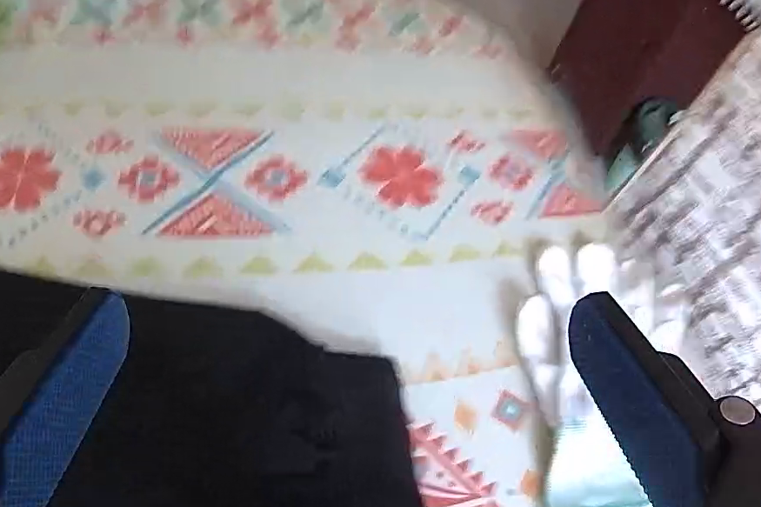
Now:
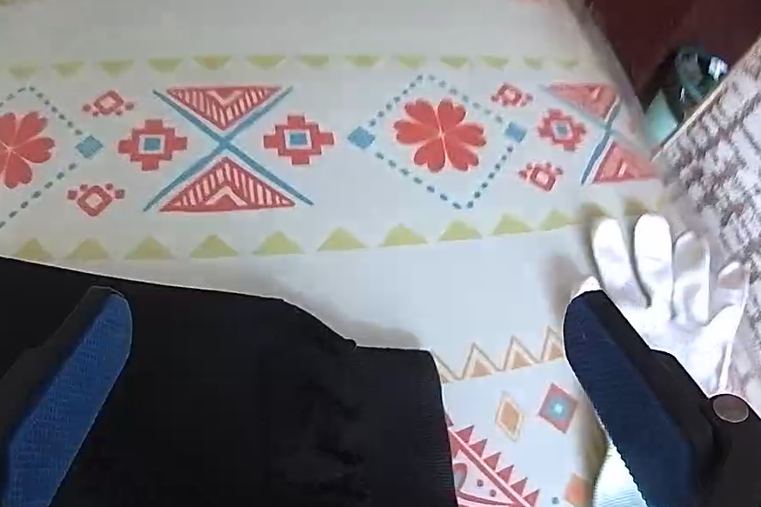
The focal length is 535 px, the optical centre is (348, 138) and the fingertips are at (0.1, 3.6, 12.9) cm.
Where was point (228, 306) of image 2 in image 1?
[215, 315]
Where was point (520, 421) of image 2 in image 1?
[475, 420]
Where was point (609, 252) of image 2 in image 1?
[554, 275]
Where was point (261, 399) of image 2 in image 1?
[246, 395]
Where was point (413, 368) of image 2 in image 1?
[381, 372]
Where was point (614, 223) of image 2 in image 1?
[559, 250]
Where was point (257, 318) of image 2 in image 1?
[241, 326]
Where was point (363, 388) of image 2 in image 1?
[336, 388]
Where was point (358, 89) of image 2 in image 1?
[331, 135]
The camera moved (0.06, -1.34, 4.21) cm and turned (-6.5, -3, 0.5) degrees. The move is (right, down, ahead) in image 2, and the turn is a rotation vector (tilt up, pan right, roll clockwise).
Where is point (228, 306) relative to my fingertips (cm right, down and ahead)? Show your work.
Match in image 1: (215, 315)
Lens distortion: small
Without the rotation = (215, 315) rotated by (6.5, 3, -0.5) degrees = (249, 249)
Disparity in y = 249 − 306 = -57 px
Pixels from centre = 249 − 138 = 111 px
Depth = (focal length × move down − pixels from centre × move ahead) / disparity = (535 × (-1.34) − 111 × 4.21) / (-57) = (-716.9 − 467.31) / (-57) = -1184.21 / (-57) = 20.8 cm
Right of the camera ≈ -4.9 cm
Down from the camera ≈ 6.8 cm
From the fingertips = (right, down, depth) − fingertips = (-4.9, 6.8, 20.8) − (0.1, 3.6, 12.9) = (-5.0, 3.2, 7.9) cm
Is that point where the fingertips would close? no
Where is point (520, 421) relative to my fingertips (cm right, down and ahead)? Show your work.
Match in image 1: (475, 420)
Lens distortion: large, but it mostly cancels out here
Without the rotation = (475, 420) rotated by (6.5, 3, -0.5) degrees = (500, 349)
Disparity in y = 349 − 421 = -72 px
Pixels from centre = 349 − 138 = 211 px
Depth = (focal length × move down − pixels from centre × move ahead) / disparity = (535 × (-1.34) − 211 × 4.21) / (-72) = (-716.9 − 888.31) / (-72) = -1605.21 / (-72) = 22.3 cm
Right of the camera ≈ 8.3 cm
Down from the camera ≈ 13.7 cm
From the fingertips = (right, down, depth) − fingertips = (8.3, 13.7, 22.3) − (0.1, 3.6, 12.9) = (8.2, 10.1, 9.4) cm
Is that point where the fingertips would close? no
